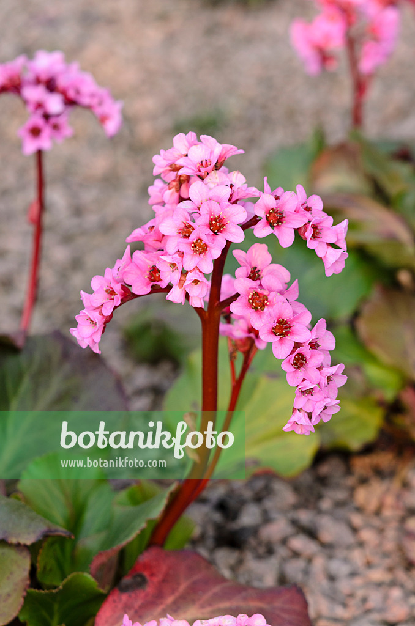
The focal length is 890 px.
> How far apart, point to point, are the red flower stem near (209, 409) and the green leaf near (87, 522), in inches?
~4.3 in
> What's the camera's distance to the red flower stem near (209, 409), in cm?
~41.3 cm
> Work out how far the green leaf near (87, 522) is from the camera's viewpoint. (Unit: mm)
~472 mm
